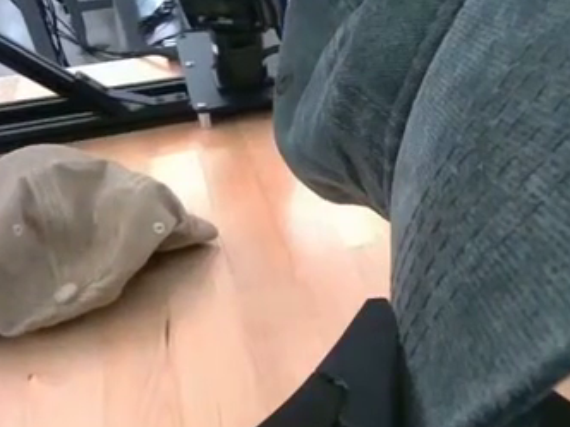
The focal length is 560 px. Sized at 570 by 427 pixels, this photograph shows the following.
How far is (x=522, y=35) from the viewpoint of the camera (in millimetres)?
81

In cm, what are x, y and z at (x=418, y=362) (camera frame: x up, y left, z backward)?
(-2.2, -2.0, -7.9)

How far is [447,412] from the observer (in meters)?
0.07

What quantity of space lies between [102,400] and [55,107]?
36.7 cm

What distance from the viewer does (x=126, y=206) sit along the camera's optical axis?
404mm

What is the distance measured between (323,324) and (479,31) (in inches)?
12.23

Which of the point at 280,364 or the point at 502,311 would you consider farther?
the point at 280,364

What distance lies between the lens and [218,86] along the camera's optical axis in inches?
24.05

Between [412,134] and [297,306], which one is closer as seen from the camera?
[412,134]

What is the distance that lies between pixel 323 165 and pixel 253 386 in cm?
23.8

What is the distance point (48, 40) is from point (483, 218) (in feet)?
6.25

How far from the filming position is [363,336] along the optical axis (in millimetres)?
85

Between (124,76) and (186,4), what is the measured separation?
0.18 metres

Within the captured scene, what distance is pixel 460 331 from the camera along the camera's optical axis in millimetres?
75

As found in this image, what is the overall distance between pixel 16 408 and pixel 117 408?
0.205ft

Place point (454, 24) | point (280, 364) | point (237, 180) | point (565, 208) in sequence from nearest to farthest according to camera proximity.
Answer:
1. point (565, 208)
2. point (454, 24)
3. point (280, 364)
4. point (237, 180)

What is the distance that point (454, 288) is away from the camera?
0.258ft

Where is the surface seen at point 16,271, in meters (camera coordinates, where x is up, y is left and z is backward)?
(-0.039, 0.175, -0.385)

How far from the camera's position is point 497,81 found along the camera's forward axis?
8.3cm

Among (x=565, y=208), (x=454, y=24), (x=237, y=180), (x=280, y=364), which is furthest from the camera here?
(x=237, y=180)

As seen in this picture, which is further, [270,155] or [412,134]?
[270,155]

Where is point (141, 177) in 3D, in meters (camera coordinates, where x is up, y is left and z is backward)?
(0.026, 0.103, -0.422)

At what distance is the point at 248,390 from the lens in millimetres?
345
